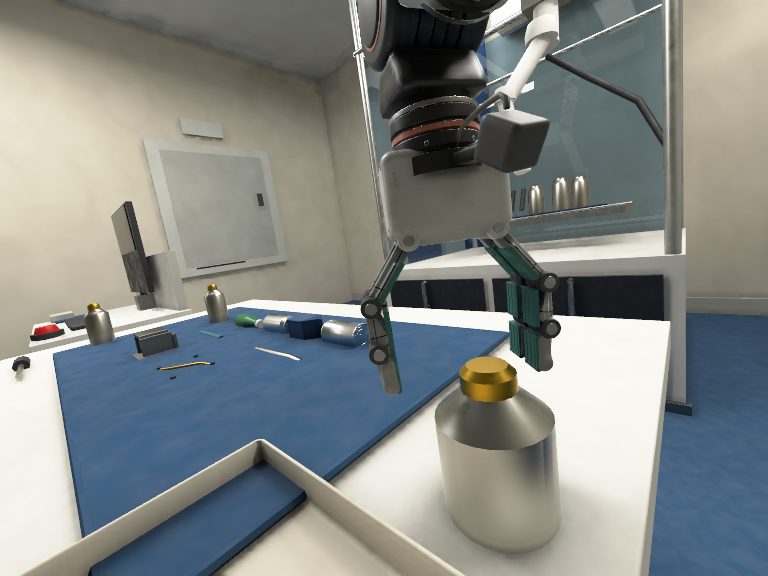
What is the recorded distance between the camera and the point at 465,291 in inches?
80.54

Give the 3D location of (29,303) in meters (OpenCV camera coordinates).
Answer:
(-3.104, 0.136, 2.815)

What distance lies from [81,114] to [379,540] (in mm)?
4433

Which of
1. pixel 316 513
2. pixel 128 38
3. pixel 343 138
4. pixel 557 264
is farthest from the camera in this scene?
pixel 343 138

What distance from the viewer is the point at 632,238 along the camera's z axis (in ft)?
7.275

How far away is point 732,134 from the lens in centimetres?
233.0

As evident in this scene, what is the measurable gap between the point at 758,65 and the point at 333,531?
12.002ft

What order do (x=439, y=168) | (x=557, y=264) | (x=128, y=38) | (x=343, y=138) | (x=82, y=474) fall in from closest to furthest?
(x=439, y=168) < (x=82, y=474) < (x=557, y=264) < (x=128, y=38) < (x=343, y=138)

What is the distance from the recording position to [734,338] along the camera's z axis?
2.098 metres

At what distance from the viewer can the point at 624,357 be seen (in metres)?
0.475

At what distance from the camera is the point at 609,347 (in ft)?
1.693

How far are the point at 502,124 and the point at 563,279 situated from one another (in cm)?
173.5

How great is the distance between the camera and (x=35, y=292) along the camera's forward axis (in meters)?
2.841

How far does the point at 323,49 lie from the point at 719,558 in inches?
213.14

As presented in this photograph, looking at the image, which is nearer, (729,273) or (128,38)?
(729,273)

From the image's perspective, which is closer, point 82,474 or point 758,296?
point 82,474

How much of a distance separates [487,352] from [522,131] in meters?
0.456

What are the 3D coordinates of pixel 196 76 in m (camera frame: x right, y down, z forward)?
(-2.204, -2.486, 3.779)

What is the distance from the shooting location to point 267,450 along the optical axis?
1.075 ft

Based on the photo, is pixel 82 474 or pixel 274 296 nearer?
pixel 82 474

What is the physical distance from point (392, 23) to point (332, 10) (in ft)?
14.759

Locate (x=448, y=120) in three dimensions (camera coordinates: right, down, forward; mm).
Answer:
(41, -105, 202)

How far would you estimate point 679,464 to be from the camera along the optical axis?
1177 mm
